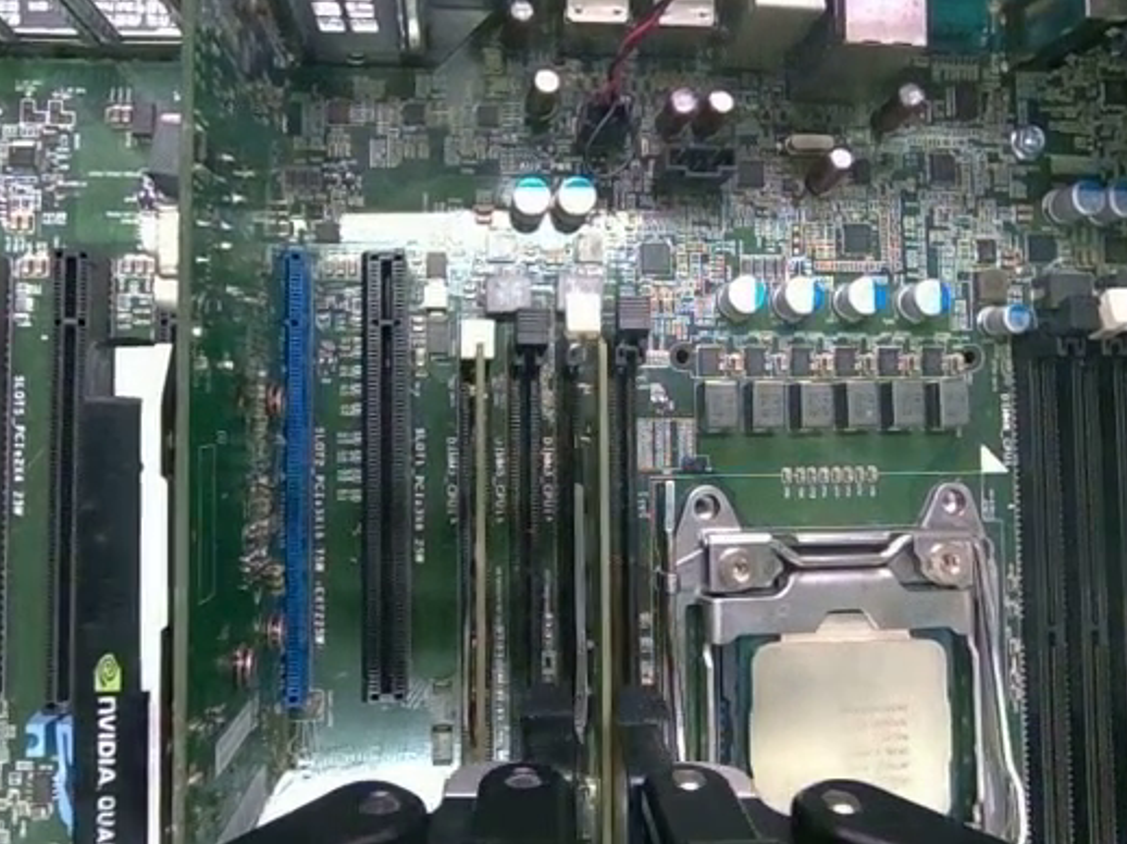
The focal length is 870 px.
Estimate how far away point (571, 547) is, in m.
0.176
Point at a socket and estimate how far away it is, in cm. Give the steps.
Location: (843, 681)
Opposite edges: (680, 661), (1000, 658)
Size in the image = sqrt((1000 - 680)^2 + (661 - 658)^2) = 320 px
Physical size ≈ 7.1 cm
Depth = focal length * physical size / size in the image = 870 * 7.1 / 320 = 19.3 cm
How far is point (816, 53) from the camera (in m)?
0.177
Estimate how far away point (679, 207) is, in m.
0.189
